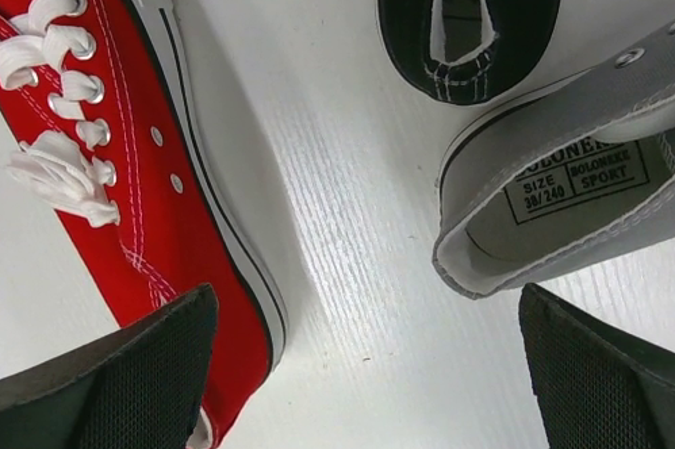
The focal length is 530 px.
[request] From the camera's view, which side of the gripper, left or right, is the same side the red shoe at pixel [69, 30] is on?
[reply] left
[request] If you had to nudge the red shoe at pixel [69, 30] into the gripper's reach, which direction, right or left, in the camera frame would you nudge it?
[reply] right
